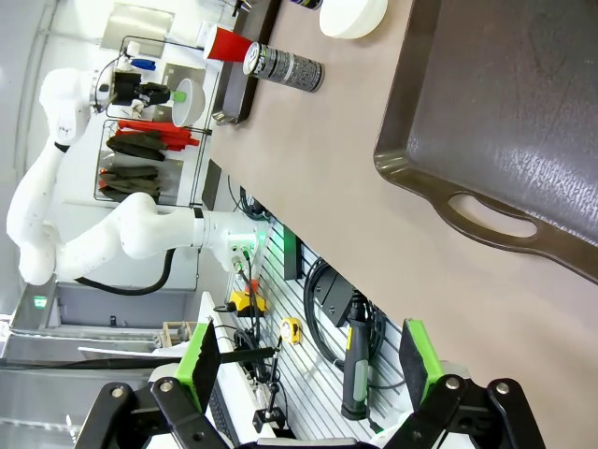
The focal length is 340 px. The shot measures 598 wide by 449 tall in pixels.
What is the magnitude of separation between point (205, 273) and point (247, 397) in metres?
3.702

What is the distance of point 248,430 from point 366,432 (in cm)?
44.5

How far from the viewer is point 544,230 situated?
20.0 cm

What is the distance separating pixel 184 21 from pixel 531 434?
14.131ft

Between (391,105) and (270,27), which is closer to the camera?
(391,105)

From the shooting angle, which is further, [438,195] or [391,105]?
[391,105]

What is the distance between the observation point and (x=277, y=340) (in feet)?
2.791

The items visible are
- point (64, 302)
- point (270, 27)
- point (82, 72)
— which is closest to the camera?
point (82, 72)

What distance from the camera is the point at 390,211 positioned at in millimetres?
355

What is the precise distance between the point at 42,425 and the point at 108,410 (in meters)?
3.569

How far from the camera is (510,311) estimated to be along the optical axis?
0.225 metres

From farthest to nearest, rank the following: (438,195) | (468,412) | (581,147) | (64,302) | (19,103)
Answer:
(64,302)
(19,103)
(438,195)
(581,147)
(468,412)

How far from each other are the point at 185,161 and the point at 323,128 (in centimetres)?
376.9

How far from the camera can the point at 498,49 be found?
0.765 ft

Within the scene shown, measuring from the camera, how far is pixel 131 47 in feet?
2.032

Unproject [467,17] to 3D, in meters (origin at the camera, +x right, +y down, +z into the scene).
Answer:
(0.166, -0.212, 0.259)

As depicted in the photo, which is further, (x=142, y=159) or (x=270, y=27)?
(x=142, y=159)

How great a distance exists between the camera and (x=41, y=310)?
342.0cm

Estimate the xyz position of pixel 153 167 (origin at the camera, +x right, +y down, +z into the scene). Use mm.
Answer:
(-1735, -750, 3729)

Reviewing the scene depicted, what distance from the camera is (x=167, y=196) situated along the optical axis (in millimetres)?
3964

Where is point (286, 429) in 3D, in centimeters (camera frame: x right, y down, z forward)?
(-3.4, 50.2, 75.7)

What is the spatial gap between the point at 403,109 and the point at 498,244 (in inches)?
7.19

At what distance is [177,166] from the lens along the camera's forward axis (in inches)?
152.72
